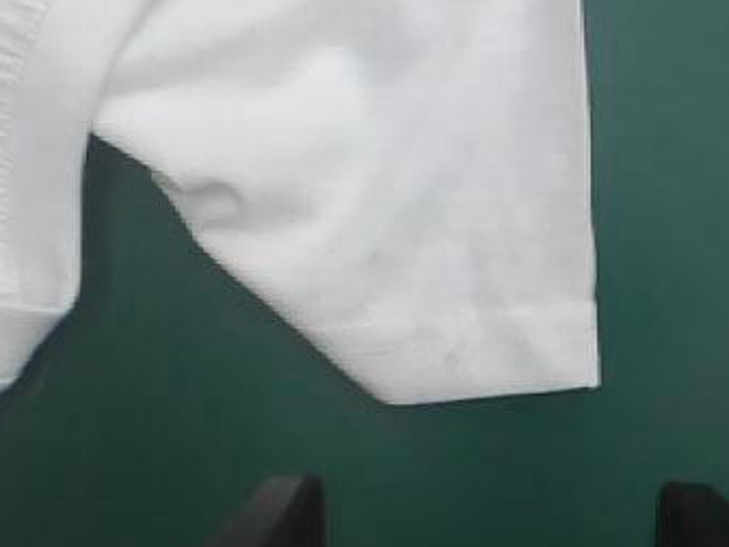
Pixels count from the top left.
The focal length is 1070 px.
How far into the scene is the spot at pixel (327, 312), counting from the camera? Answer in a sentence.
The spot at pixel (327, 312) is at a depth of 23.1 cm.
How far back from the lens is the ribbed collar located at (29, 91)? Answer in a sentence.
Seen from the camera, the ribbed collar located at (29, 91) lies at a depth of 25.1 cm.
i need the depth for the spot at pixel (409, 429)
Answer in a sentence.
The picture puts the spot at pixel (409, 429) at a depth of 25.2 cm.
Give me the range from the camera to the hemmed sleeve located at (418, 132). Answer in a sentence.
The camera sees the hemmed sleeve located at (418, 132) at a depth of 24.2 cm.
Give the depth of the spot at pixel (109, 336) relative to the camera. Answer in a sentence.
The depth of the spot at pixel (109, 336) is 25.9 cm.
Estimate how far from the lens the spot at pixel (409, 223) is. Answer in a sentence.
The camera's distance to the spot at pixel (409, 223) comes out to 24.4 cm.
